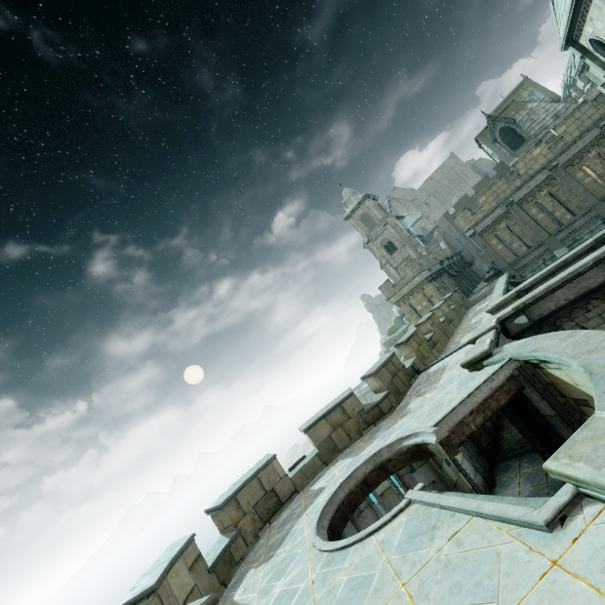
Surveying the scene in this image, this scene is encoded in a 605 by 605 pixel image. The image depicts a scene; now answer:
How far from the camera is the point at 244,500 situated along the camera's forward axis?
920 centimetres

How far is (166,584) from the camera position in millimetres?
5865

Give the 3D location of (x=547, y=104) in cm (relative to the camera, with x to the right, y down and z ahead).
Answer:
(2756, -2216, 3521)

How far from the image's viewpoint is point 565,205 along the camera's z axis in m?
22.3

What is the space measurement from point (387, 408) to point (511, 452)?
6288 mm

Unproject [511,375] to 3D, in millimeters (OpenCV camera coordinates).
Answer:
(4994, 1728, 7474)

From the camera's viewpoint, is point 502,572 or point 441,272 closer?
point 502,572

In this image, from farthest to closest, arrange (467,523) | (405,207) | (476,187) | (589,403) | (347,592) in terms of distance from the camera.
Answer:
(405,207) → (476,187) → (589,403) → (347,592) → (467,523)

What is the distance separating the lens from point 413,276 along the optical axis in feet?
90.6

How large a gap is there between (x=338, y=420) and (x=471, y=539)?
25.5ft

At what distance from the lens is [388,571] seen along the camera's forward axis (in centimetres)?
408

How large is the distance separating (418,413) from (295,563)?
4.98 meters

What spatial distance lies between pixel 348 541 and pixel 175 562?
393 centimetres

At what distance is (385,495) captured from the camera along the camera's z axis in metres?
10.6

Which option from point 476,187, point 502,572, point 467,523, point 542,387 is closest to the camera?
point 502,572

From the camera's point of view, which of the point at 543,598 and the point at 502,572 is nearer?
the point at 543,598

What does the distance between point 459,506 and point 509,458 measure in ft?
36.0

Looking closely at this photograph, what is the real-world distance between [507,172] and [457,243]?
34.2 feet

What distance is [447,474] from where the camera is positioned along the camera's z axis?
10.7 meters

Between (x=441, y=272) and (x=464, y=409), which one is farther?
(x=441, y=272)

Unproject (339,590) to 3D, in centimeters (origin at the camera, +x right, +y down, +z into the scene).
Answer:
(52, 407, 442)

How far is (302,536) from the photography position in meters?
6.97

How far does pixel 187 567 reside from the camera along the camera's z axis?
6.74 m
